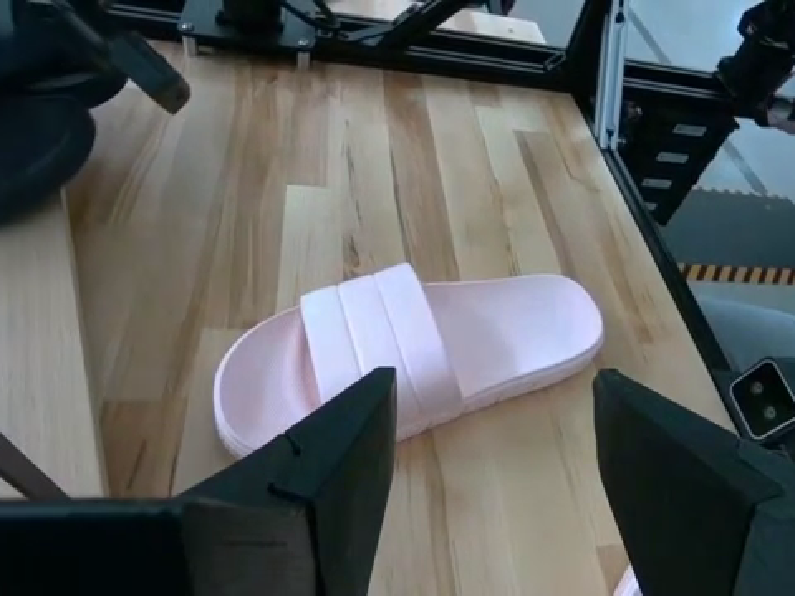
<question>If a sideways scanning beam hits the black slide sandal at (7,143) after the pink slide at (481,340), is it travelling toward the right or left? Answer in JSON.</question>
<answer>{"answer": "left"}</answer>
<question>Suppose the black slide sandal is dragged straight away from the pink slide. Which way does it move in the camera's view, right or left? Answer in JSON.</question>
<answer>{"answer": "left"}</answer>
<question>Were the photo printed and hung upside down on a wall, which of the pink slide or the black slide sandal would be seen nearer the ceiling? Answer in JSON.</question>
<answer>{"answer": "the pink slide"}</answer>
